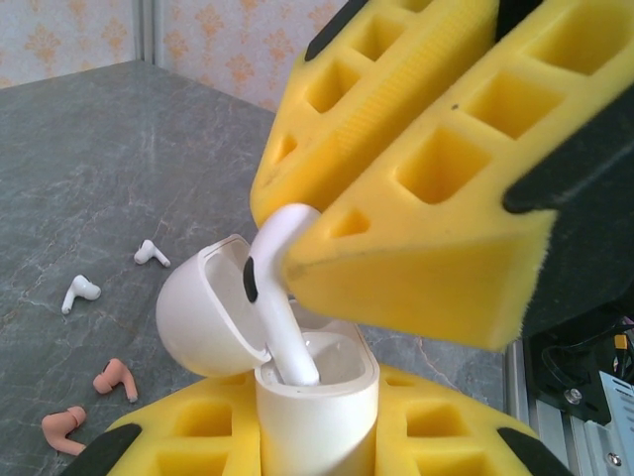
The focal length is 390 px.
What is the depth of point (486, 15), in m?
0.068
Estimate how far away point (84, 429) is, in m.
0.239
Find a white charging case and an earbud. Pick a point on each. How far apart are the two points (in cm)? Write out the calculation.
White charging case: at (319, 397), depth ≈ 5.7 cm
Earbud: at (279, 307), depth ≈ 6.3 cm
Difference in the image plane ≈ 1.3 cm
Depth difference = 6.3 − 5.7 = 0.6 cm
Straight-line distance = √(difference in the image plane² + depth difference²) = √(1.3² + 0.6²) = 1.4 cm
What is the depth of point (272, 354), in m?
0.063
